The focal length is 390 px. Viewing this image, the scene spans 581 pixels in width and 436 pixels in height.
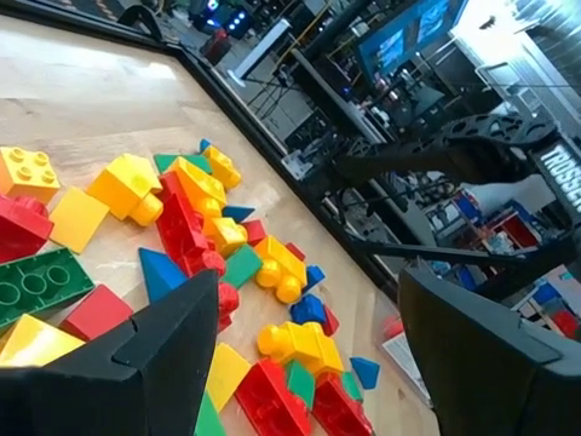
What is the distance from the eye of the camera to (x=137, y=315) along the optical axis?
74mm

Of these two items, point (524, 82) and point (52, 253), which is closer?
point (52, 253)

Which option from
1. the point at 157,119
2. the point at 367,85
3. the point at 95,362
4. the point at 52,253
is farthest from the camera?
the point at 367,85

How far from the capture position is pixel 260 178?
0.678 m

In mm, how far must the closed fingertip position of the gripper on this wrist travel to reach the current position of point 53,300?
172

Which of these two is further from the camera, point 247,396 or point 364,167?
point 364,167

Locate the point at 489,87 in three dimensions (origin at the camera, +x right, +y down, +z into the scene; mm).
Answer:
(2352, -1541, 4771)

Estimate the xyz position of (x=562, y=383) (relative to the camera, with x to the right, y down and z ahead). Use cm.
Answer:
(3.7, 2.2, 5.4)

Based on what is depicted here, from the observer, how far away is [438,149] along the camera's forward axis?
1.681 feet

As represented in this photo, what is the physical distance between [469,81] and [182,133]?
503.8 centimetres

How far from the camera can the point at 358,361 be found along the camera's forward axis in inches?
18.69

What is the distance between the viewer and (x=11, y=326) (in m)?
0.190

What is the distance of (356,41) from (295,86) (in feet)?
0.781

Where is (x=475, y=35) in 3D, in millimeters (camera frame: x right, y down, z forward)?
(2160, -2138, 4718)

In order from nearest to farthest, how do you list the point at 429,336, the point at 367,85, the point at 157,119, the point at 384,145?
the point at 429,336, the point at 157,119, the point at 384,145, the point at 367,85

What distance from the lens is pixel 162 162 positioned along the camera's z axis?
1.450 feet

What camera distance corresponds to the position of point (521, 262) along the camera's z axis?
74.5 cm

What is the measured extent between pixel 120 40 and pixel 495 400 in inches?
26.21

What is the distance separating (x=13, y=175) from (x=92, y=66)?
28.0 centimetres

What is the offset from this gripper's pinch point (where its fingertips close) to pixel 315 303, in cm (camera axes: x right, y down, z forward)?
(2.4, 7.6, 33.6)

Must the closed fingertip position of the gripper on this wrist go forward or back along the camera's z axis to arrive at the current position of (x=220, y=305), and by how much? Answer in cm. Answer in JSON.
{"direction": "forward", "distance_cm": 19.2}

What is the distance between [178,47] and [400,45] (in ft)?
3.284

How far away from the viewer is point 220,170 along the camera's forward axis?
49.2 cm

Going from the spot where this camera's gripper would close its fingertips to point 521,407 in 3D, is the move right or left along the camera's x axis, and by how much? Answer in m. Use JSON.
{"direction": "right", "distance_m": 0.032}

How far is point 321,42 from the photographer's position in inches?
51.62

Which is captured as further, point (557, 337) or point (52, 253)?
point (52, 253)

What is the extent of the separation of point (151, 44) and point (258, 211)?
35.0cm
